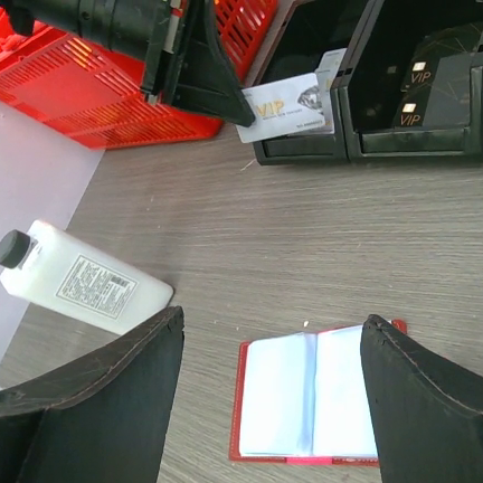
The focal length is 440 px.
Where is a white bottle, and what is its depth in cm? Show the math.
Position in the image: (54, 271)
Edges: (64, 313), (95, 250)
Apparent size = √((95 − 64)² + (313 − 250)²) = 70 px
Physical size ≈ 7.0 cm
Depth = focal length × physical size / apparent size = 440 × 7.0 / 70 = 44.0 cm
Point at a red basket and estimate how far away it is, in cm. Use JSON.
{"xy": [78, 86], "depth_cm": 56.9}
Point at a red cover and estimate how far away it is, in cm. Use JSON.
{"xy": [306, 461], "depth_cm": 33.0}
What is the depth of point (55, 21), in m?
0.330
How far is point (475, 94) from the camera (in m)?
0.297
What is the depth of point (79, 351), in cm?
59.0
